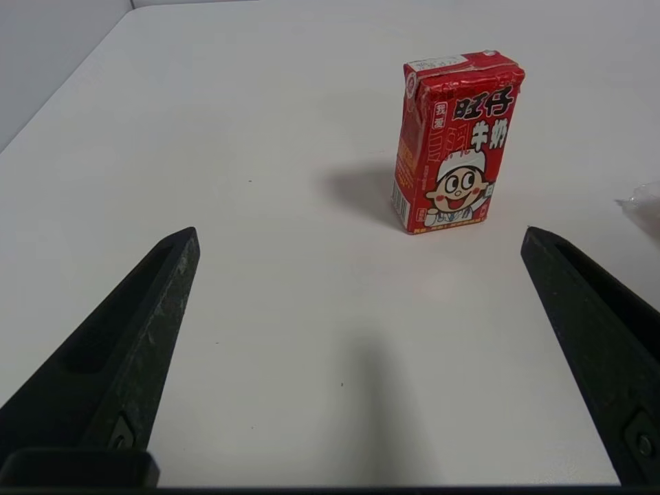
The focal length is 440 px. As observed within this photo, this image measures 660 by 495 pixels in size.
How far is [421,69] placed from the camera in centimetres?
19.9

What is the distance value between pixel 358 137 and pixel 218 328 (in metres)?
0.174

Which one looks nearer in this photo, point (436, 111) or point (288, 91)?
point (436, 111)

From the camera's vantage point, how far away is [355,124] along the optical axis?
330mm

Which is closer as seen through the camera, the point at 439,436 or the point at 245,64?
the point at 439,436

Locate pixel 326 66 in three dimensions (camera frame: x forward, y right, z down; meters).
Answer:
(0.398, -0.004, -0.164)

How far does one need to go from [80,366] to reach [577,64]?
0.443m

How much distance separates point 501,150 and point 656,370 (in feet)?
0.533

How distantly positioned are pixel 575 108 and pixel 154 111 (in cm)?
32.8

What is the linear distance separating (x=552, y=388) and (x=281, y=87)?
302mm

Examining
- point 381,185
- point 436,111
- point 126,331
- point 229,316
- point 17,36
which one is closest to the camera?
point 126,331

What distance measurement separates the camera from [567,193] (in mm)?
269

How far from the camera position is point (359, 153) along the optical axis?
0.304m

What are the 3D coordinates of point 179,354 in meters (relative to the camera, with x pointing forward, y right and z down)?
(0.202, -0.069, 0.049)

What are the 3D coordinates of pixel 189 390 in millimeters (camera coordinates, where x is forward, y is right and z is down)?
(190, -61, 62)

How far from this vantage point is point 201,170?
11.72 inches

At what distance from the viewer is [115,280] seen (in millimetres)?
235

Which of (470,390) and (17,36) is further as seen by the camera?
(17,36)

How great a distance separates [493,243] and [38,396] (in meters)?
0.222

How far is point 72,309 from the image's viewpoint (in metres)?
0.222

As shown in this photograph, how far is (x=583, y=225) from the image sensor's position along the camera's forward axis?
0.251 metres

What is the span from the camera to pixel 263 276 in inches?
9.13

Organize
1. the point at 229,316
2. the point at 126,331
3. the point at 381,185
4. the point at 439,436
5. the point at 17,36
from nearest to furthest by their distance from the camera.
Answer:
the point at 126,331, the point at 439,436, the point at 229,316, the point at 381,185, the point at 17,36
